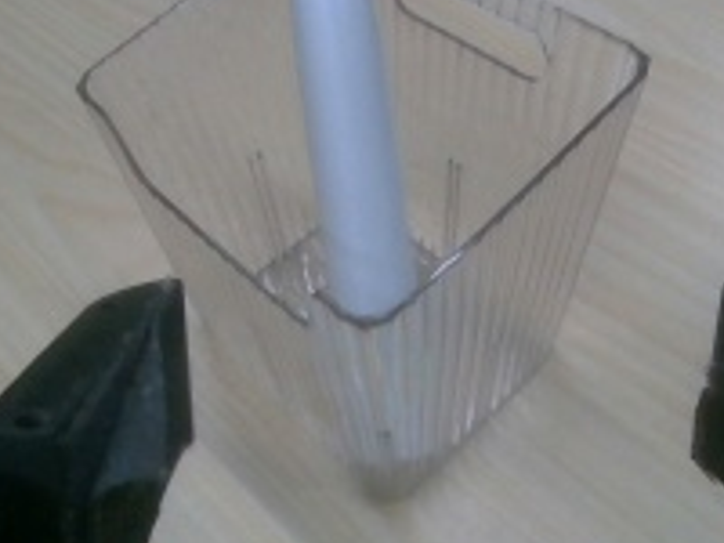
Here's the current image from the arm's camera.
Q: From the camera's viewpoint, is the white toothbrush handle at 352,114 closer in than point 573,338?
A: Yes
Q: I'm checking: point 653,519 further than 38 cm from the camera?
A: No
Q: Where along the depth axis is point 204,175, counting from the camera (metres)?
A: 0.245 m
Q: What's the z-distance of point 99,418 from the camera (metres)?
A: 0.072 m
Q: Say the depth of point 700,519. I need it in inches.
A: 8.9 in
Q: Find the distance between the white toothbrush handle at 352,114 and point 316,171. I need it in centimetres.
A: 1.9 cm
